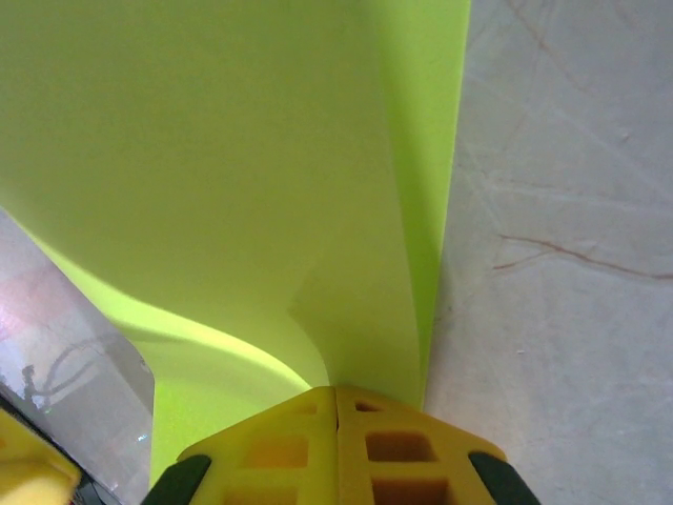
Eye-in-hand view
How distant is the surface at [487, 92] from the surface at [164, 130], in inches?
2.6 in.

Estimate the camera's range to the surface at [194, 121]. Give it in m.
0.081 m.

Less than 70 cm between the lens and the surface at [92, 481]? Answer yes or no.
Yes.

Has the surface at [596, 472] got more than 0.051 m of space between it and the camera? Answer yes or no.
Yes.

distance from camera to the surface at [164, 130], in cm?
8.8 cm.

